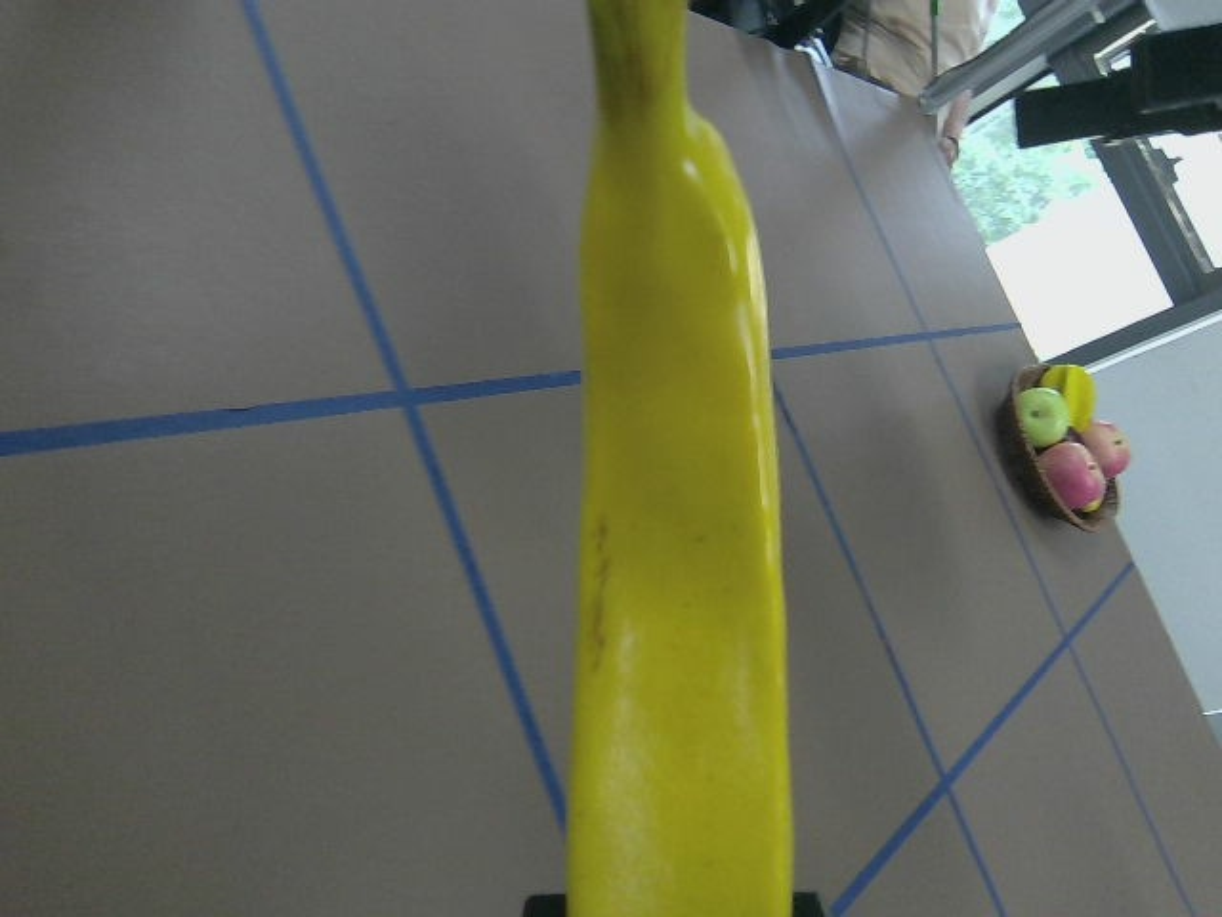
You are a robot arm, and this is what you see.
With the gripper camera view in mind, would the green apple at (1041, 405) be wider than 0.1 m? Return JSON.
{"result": false}
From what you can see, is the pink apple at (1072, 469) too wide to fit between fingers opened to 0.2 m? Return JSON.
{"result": false}
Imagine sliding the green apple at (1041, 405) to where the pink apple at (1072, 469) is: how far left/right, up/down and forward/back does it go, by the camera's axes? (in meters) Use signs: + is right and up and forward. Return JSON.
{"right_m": 0.030, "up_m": -0.081, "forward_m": -0.018}
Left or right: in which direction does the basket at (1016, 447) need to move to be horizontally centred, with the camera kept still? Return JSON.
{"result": "left"}
